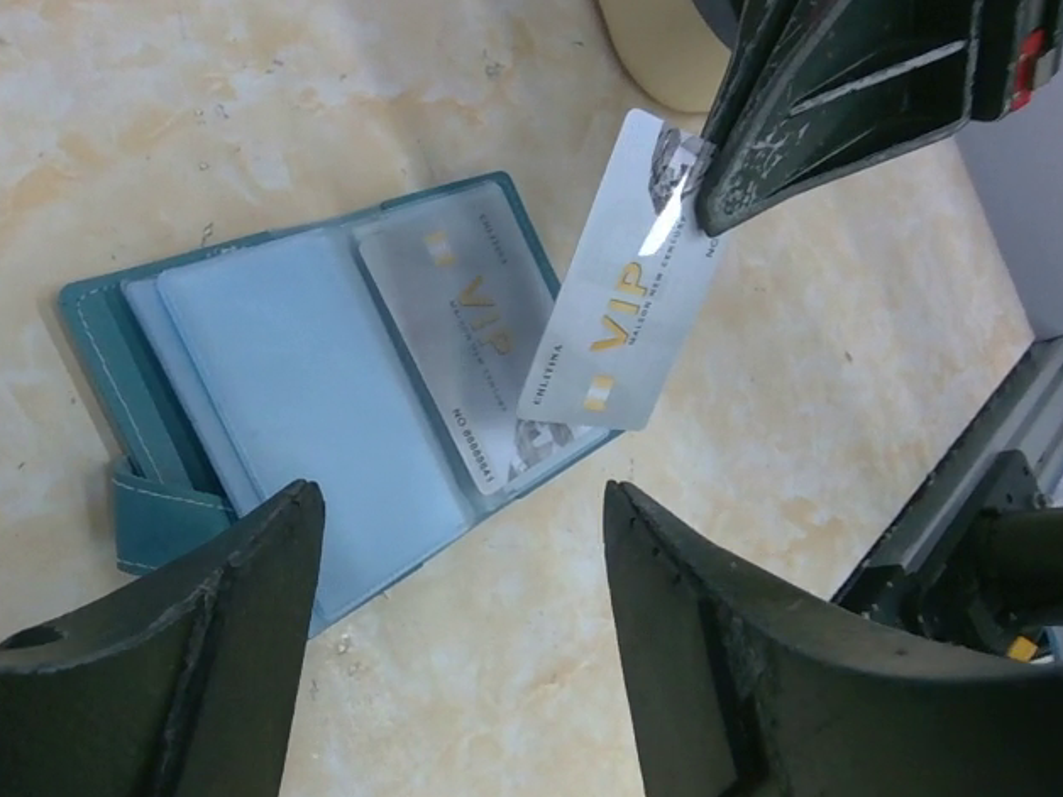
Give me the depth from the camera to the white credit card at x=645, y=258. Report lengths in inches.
8.0 inches
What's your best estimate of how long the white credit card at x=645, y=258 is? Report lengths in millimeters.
84 millimeters
